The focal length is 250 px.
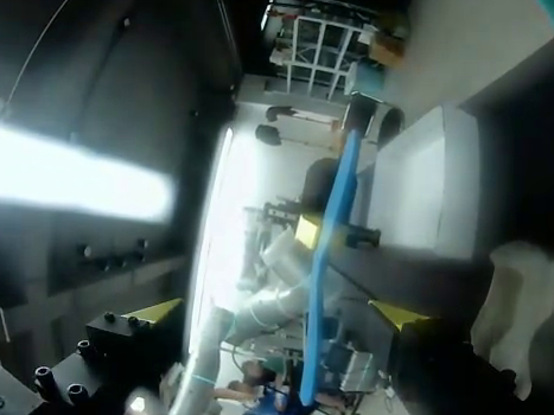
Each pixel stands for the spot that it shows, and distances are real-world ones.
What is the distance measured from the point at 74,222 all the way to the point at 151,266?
1.640 metres

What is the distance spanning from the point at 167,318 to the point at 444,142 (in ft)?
1.548

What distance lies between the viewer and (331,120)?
15.586 feet

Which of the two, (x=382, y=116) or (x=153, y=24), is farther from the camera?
(x=153, y=24)

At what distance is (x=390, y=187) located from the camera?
23.64 inches

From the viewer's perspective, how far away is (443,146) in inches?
14.52

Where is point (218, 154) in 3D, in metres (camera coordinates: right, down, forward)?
(-1.147, -1.042, 4.782)

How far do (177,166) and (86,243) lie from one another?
7.721ft

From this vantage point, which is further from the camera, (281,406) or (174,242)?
(174,242)

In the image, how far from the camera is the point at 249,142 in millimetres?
4845

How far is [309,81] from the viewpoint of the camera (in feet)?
14.880

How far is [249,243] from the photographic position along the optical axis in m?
1.745

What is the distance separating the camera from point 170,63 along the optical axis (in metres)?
3.093

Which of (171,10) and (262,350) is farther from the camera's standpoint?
(171,10)

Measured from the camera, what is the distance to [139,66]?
250.4 cm

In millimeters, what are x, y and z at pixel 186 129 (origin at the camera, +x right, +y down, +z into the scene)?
(-1703, -1471, 4367)

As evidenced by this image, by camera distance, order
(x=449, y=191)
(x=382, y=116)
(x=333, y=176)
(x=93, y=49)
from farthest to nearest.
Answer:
(x=93, y=49)
(x=382, y=116)
(x=449, y=191)
(x=333, y=176)

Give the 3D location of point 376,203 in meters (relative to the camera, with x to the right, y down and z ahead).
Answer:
(0.287, -0.013, 0.684)

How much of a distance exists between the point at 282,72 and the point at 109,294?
511.8cm

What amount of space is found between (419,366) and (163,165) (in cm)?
441.1

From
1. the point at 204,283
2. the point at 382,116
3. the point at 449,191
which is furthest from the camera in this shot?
the point at 204,283

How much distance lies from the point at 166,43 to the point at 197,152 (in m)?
2.371

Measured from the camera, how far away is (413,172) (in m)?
0.482
